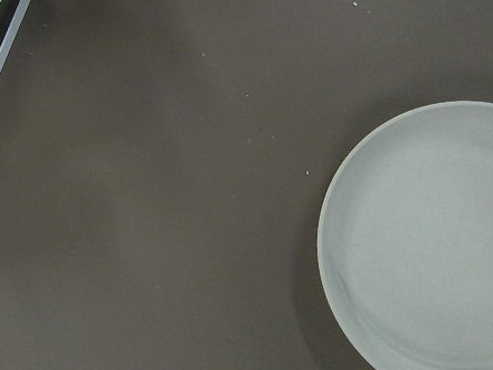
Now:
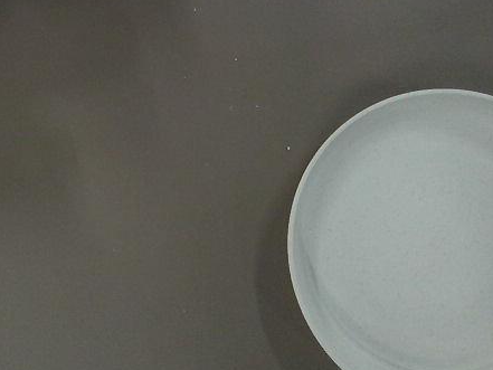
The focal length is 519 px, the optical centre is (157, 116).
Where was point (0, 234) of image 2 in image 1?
[49, 284]
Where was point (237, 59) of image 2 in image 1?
[248, 95]
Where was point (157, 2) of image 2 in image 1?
[167, 52]
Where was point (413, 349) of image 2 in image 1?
[450, 349]
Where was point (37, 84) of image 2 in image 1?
[66, 141]
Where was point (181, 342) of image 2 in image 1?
[230, 367]
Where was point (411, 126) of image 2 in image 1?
[420, 138]
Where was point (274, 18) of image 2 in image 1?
[277, 52]
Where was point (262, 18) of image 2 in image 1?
[266, 54]
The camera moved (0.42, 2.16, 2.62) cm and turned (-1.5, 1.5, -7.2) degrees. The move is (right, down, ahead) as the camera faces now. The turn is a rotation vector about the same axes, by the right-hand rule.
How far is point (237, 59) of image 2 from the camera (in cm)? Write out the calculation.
In image 1: (248, 95)
Lens distortion: small
With the camera's turn undone = (248, 95) rotated by (1.5, -1.5, 7.2) degrees = (237, 92)
Disparity in y = 92 - 59 = 33 px
Pixels from centre = 92 - 116 = -24 px
Depth = (focal length * move down - pixels from centre * move ahead) / disparity = (519 * 2.16 - (-24) * 2.62) / 33 = (1121.04 - (-62.88)) / 33 = 1183.92 / 33 = 35.9 cm
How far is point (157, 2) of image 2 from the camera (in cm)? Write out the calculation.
In image 1: (167, 52)
Lens distortion: small
With the camera's turn undone = (167, 52) rotated by (1.5, -1.5, 7.2) degrees = (162, 39)
Disparity in y = 39 - 2 = 37 px
Pixels from centre = 39 - 116 = -77 px
Depth = (focal length * move down - pixels from centre * move ahead) / disparity = (519 * 2.16 - (-77) * 2.62) / 37 = (1121.04 - (-201.74)) / 37 = 1322.78 / 37 = 35.8 cm
